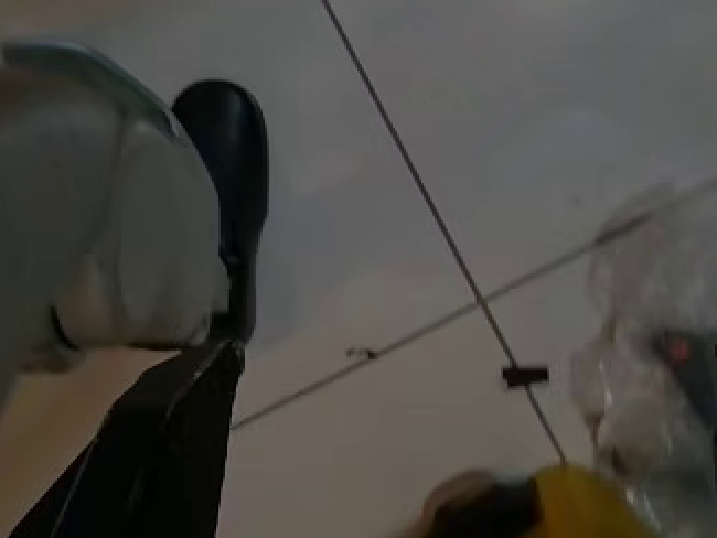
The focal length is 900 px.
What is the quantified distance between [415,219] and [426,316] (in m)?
0.071

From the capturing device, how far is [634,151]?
61.0 cm

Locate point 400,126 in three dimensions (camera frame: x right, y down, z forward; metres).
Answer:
(0.029, -0.099, 0.615)

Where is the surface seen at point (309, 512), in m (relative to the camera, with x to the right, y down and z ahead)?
(-0.035, 0.181, 0.682)

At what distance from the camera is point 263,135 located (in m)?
0.606

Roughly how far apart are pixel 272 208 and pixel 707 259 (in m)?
0.308

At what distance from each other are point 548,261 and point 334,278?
0.153m

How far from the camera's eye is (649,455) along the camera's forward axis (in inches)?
24.53

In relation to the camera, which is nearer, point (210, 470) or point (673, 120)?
point (210, 470)

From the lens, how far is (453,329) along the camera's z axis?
0.646 meters

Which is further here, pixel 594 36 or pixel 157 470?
pixel 594 36

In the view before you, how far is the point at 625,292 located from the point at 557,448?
12.8 cm

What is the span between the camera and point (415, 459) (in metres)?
0.669

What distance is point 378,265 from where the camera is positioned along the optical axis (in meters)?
0.638

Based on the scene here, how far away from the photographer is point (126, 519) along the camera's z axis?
0.080m

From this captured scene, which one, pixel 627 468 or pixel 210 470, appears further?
pixel 627 468

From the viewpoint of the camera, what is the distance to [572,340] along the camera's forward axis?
2.103 feet
